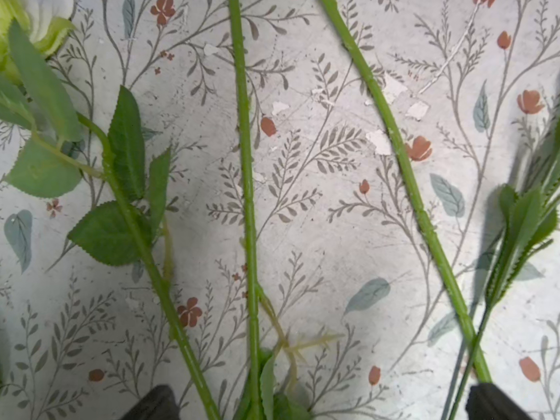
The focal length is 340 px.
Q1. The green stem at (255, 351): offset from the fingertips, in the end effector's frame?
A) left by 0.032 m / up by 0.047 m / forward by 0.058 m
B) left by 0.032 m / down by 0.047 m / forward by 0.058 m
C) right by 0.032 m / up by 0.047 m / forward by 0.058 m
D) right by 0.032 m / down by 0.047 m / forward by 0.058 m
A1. B

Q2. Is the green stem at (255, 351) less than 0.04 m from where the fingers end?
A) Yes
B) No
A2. B

